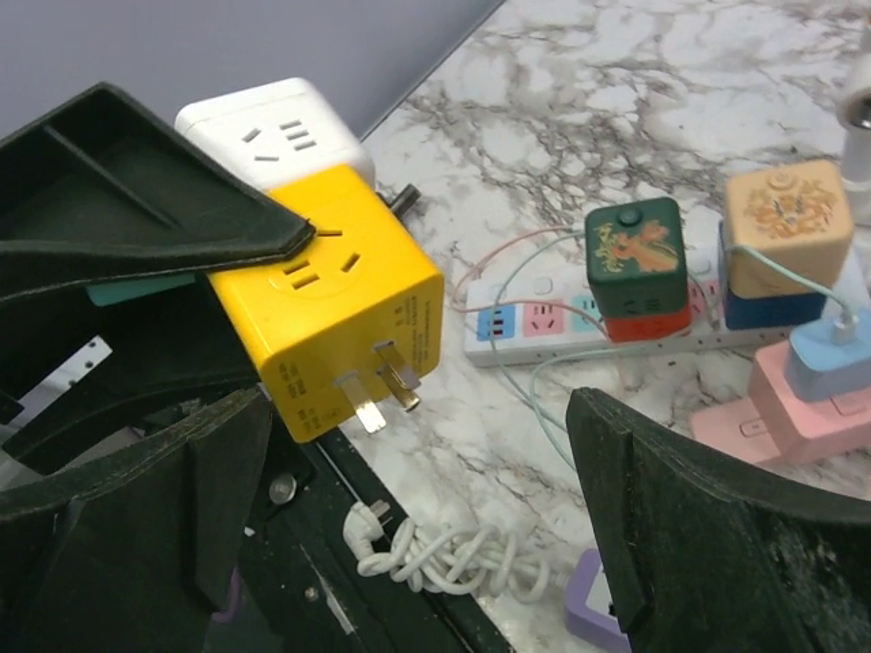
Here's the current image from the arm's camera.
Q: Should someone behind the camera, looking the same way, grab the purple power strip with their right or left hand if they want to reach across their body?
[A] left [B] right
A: [A]
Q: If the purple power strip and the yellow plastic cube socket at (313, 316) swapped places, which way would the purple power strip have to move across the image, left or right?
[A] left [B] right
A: [A]
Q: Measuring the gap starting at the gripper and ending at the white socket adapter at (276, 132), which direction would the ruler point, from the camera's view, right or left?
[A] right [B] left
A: [B]
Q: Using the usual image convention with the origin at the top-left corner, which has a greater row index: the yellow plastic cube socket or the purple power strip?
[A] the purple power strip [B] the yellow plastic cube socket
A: [A]
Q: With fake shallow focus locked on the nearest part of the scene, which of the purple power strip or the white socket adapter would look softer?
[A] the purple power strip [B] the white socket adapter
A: [A]
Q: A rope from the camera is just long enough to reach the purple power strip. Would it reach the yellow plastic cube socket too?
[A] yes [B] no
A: [A]
